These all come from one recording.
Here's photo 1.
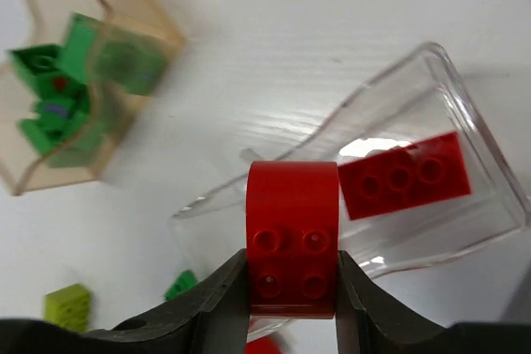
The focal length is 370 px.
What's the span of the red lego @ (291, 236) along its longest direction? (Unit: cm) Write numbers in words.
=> Six centimetres
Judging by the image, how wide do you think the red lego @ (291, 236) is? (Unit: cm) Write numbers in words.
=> Three centimetres
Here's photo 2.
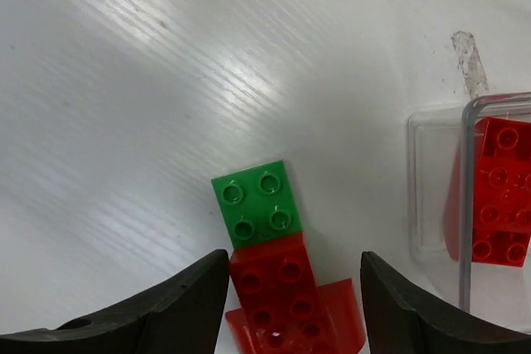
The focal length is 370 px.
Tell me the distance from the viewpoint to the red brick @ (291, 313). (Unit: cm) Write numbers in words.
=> Fifteen centimetres
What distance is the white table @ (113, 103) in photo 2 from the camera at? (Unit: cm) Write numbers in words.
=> Sixteen centimetres
